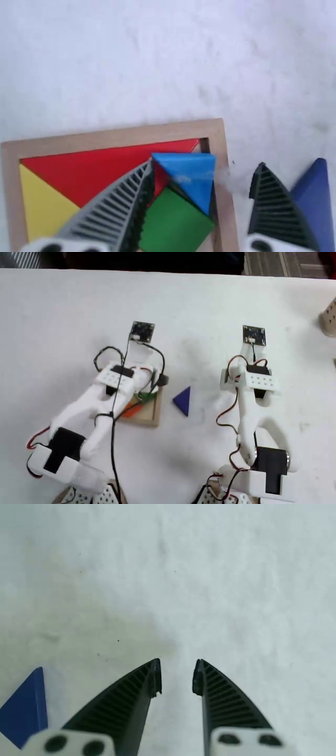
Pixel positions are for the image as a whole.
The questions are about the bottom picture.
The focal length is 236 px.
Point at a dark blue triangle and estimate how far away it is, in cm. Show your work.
Position in the image: (23, 706)
Opposite edges: (13, 693), (47, 723)
Apparent size = √((47 − 13)² + (723 − 693)²) = 45 px
True size ≈ 2.7 cm
Depth = focal length × true size ÷ apparent size = 236 × 2.7 ÷ 45 = 14.2 cm
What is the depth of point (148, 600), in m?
0.14
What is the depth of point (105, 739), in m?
0.07
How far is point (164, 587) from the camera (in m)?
0.14
